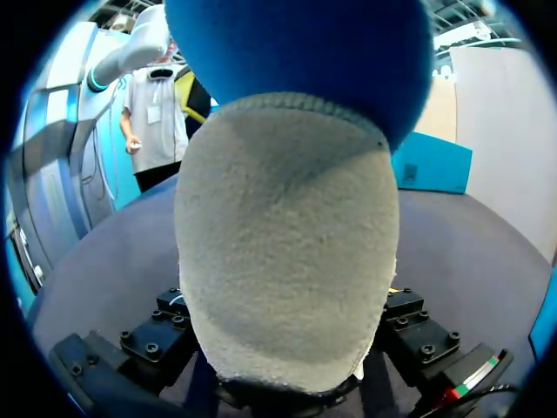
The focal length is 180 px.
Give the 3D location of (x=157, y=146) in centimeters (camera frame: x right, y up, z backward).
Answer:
(-73.7, 37.4, -77.0)

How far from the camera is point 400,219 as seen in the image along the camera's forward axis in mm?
245

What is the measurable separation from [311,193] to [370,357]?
0.11 m

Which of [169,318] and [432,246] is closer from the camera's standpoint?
[169,318]

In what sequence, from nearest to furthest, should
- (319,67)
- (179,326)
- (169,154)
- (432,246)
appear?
(319,67) < (179,326) < (432,246) < (169,154)

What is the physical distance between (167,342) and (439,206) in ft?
1.42

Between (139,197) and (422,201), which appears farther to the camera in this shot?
(139,197)

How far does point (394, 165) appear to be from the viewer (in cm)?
36.2

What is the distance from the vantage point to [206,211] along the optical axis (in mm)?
44

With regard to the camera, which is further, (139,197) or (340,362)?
(139,197)

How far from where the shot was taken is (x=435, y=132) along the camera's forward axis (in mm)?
1482

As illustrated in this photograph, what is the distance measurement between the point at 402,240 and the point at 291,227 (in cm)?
20.8

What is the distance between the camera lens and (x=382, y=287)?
0.154ft

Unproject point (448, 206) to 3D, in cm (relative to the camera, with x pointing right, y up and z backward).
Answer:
(33.9, 1.6, -28.6)

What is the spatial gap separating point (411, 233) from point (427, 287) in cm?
10.0

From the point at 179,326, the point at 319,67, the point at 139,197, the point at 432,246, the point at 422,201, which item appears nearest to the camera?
the point at 319,67

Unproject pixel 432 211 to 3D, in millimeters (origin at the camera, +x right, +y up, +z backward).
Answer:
(265, 6, -268)

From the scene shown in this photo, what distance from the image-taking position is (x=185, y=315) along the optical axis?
6.5 cm

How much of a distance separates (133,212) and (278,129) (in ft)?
1.28

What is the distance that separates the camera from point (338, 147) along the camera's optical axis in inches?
1.64

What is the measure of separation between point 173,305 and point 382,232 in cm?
9.2

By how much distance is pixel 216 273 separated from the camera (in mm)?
44

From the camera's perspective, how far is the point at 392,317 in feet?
0.20
